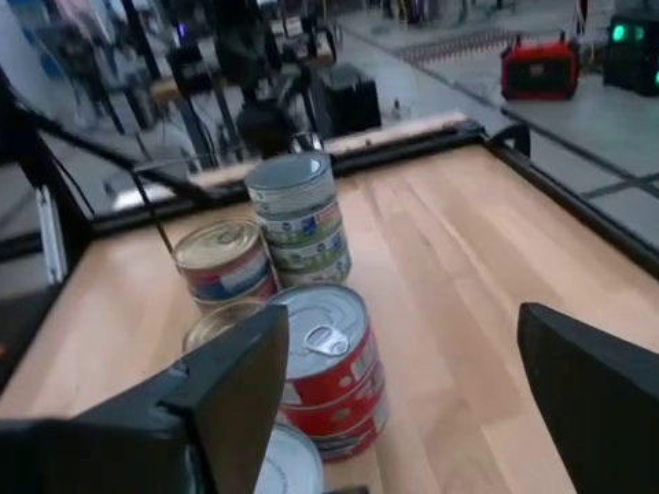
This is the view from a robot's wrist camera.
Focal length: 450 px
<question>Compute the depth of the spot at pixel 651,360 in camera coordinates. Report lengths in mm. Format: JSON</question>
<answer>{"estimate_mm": 70}</answer>
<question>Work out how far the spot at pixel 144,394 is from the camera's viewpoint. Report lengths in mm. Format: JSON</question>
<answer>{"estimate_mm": 66}</answer>
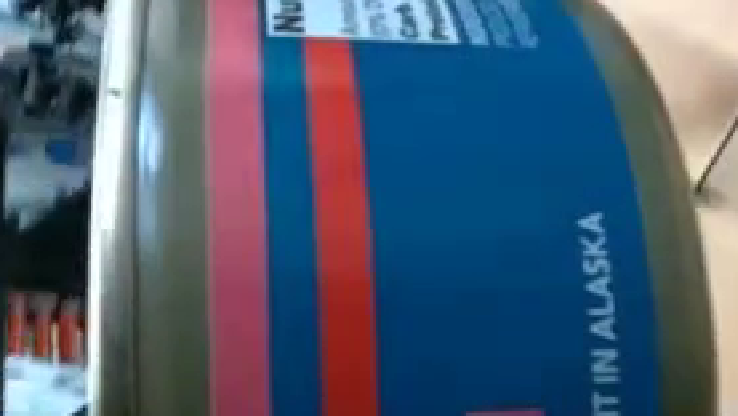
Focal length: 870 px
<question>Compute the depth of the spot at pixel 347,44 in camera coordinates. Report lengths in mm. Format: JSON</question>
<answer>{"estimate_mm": 75}</answer>
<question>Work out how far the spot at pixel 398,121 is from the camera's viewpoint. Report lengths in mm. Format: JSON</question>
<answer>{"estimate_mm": 70}</answer>
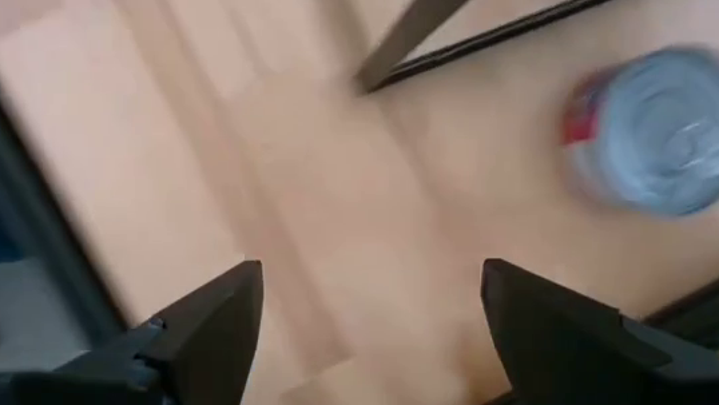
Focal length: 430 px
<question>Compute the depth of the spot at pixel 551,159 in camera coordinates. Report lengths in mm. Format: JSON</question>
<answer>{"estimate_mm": 251}</answer>
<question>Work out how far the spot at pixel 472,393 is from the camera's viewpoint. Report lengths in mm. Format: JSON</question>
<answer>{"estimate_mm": 263}</answer>
